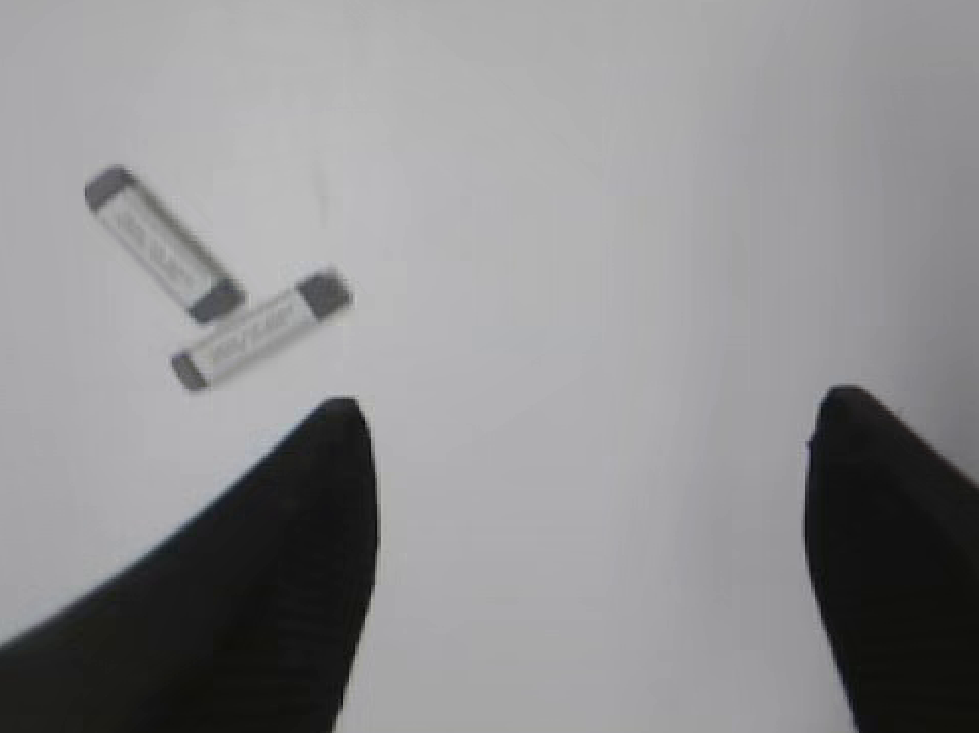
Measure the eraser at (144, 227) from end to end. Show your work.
True size ≈ 6.4 cm
Edge pixels: (96, 176), (226, 313)
Apparent size = √((226 - 96)² + (313 - 176)²) = 189 px
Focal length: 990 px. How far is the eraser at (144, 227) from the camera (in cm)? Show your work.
Distance from the camera = focal length · true size / apparent size = 990 · 6.4 / 189 = 33.5 cm
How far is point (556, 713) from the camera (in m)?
0.375
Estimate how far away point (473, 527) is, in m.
0.365
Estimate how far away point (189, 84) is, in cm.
34.4
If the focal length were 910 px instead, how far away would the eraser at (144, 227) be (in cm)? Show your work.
Distance from the camera = focal length · true size / apparent size = 910 · 6.4 / 189 = 30.8 cm
